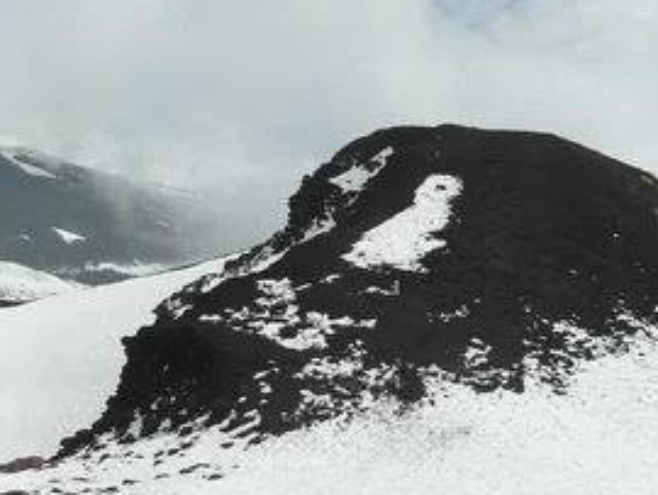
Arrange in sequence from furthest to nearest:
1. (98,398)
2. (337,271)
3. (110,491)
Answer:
1. (98,398)
2. (337,271)
3. (110,491)

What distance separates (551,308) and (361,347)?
833 cm

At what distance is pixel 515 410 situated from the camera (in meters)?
30.2

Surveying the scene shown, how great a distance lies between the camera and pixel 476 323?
118 feet

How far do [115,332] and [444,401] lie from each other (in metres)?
26.0

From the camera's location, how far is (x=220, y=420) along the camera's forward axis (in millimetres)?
30875

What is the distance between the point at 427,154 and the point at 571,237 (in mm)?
9768

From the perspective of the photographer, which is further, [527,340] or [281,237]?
[281,237]

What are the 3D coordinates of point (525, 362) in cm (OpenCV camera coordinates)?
(687, 403, 3345)

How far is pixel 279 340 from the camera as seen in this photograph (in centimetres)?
3462

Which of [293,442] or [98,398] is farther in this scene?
[98,398]

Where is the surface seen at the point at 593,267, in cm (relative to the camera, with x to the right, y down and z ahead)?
(1118, 86, 4067)

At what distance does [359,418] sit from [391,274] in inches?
387

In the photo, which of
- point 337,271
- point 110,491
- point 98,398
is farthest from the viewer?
point 98,398

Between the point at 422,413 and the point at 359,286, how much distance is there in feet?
29.0

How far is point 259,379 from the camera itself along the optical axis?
106 feet

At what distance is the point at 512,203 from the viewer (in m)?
45.2

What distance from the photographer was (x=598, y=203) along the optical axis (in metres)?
45.9

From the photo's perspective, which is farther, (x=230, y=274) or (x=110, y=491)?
(x=230, y=274)

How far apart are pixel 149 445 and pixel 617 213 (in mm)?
25258

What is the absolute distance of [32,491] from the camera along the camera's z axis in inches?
1036

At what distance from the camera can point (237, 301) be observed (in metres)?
37.4

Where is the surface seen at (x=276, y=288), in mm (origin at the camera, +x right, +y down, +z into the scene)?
(-2081, 1675, 38076)
